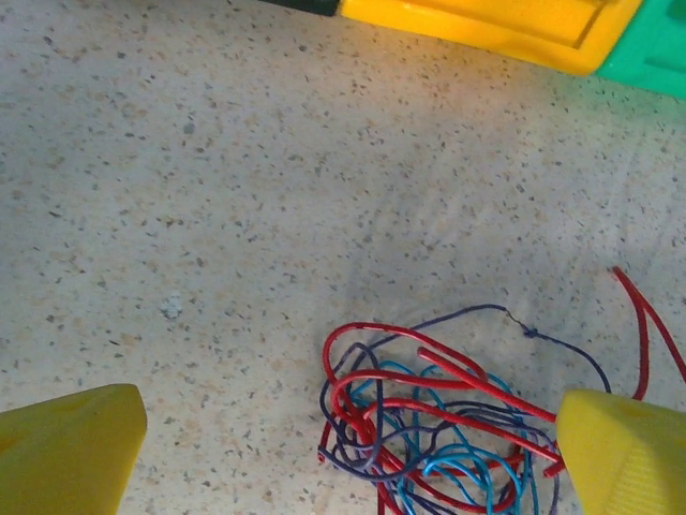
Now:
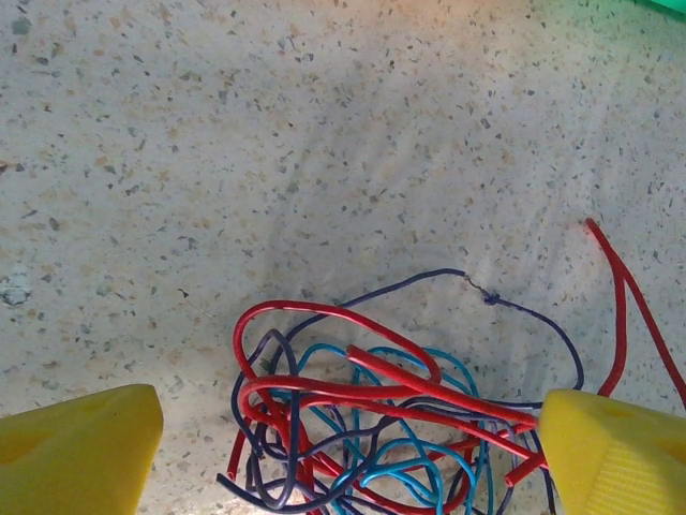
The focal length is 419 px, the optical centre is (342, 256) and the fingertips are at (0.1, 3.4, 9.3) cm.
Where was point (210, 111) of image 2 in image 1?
[309, 181]
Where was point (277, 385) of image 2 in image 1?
[364, 376]
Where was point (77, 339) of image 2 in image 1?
[210, 347]
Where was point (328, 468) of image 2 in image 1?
[393, 464]
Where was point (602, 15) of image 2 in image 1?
[618, 100]
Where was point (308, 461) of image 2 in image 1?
[379, 453]
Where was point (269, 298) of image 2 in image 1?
[348, 323]
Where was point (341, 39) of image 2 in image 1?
[404, 127]
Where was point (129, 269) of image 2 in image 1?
[247, 297]
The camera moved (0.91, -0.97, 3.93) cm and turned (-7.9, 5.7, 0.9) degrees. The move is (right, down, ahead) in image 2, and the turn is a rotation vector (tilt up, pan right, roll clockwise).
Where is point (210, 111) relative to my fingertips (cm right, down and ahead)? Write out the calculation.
In image 1: (309, 181)
Lens distortion: small
Without the rotation = (309, 181) rotated by (7.9, -5.7, -0.9) degrees = (263, 119)
Parallax in x = 263 - 210 = 53 px
Pixels from centre = 263 - 342 = -79 px
Depth = (focal length * move right - pixels from centre * move ahead) / parallax = (419 * 0.91 - (-79) * 3.93) / 53 = (381.29 - (-310.47)) / 53 = 691.76 / 53 = 13.1 cm
Right of the camera = (x - centre x) * depth / focal length = (210 - 342) * 13.1 / 419 = -4.1 cm
Down from the camera = (y - centre y) * depth / focal length = (111 - 256) * 13.1 / 419 = -4.5 cm
From the fingertips = (right, down, depth) - fingertips = (-4.1, -4.5, 13.1) - (0.1, 3.4, 9.3) = (-4.2, -7.9, 3.8) cm
Between the fingers? no
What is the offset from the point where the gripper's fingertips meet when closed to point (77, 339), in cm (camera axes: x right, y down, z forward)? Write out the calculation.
In image 1: (210, 347)
Lens distortion: small
Without the rotation = (210, 347) rotated by (7.9, -5.7, -0.9) degrees = (167, 292)
Parallax in x = 167 - 77 = 90 px
Pixels from centre = 167 - 342 = -175 px
Depth = (focal length * move right - pixels from centre * move ahead) / parallax = (419 * 0.91 - (-175) * 3.93) / 90 = (381.29 - (-687.75)) / 90 = 1069.04 / 90 = 11.9 cm
Right of the camera = (x - centre x) * depth / focal length = (77 - 342) * 11.9 / 419 = -7.5 cm
Down from the camera = (y - centre y) * depth / focal length = (339 - 256) * 11.9 / 419 = 2.4 cm
From the fingertips = (right, down, depth) - fingertips = (-7.5, 2.4, 11.9) - (0.1, 3.4, 9.3) = (-7.6, -1.0, 2.6) cm
Between the fingers? no
